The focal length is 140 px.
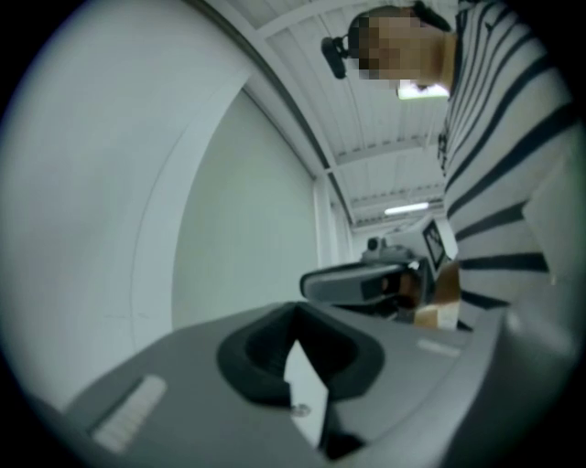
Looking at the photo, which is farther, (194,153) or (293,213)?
(293,213)

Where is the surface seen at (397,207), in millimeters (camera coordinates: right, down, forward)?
(2853, -728, 3264)

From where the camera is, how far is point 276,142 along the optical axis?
1.194 m

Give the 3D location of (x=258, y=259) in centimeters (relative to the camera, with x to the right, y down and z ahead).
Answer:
(-20.9, 15.0, 76.4)

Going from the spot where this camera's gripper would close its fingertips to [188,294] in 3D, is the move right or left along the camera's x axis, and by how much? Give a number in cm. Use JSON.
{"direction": "left", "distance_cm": 38.9}

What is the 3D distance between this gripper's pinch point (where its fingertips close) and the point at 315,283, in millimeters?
15

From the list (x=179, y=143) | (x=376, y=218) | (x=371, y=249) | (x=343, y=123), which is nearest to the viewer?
(x=371, y=249)

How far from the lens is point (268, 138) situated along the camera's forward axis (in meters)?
1.076

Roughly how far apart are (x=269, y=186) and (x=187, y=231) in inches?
27.01

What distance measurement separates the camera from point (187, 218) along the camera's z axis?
0.441 metres

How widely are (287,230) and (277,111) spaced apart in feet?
3.832

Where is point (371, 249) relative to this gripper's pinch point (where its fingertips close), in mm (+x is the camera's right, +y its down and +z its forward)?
(98, -31, 67)

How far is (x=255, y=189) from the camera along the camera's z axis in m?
0.828

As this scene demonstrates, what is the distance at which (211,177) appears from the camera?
1.819 feet

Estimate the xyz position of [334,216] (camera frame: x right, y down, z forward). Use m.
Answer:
(0.847, -0.365, 2.865)

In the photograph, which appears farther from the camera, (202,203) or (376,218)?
(376,218)

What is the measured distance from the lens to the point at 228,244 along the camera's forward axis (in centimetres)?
59.8

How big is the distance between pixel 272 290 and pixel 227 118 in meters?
1.132

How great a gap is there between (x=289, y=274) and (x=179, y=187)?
2.993 feet

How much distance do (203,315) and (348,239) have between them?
3.664 m

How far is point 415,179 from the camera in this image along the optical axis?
93.96 inches

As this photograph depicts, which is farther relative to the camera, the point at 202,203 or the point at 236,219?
the point at 236,219

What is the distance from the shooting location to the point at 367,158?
179.0 cm

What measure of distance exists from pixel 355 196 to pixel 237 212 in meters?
3.281

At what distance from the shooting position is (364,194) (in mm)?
3140

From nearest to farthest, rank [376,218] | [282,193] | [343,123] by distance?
[282,193] → [343,123] → [376,218]

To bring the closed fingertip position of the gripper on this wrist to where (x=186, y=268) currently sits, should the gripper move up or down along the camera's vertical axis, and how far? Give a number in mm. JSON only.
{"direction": "down", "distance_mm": 73}
